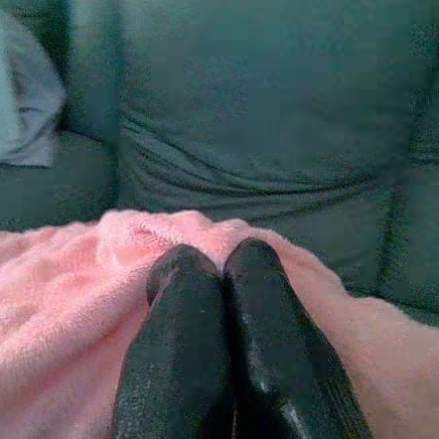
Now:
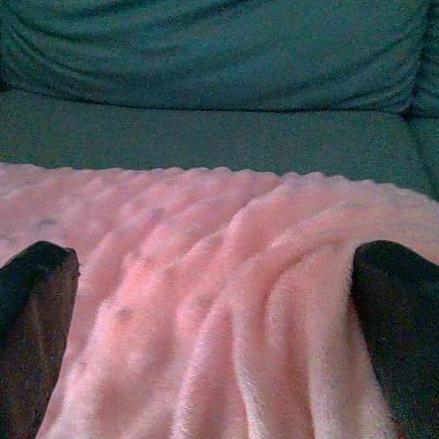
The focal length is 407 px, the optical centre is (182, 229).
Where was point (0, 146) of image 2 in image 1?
hidden
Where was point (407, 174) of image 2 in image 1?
hidden
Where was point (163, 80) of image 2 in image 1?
hidden
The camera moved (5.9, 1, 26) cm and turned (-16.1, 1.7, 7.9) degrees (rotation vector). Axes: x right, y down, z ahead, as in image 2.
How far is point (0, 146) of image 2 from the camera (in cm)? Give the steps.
Match in image 1: hidden, so can't triangulate
Depth by eye: about 39.7 cm
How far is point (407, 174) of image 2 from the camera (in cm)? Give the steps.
Match in image 1: hidden, so can't triangulate
Depth by eye: about 34.1 cm
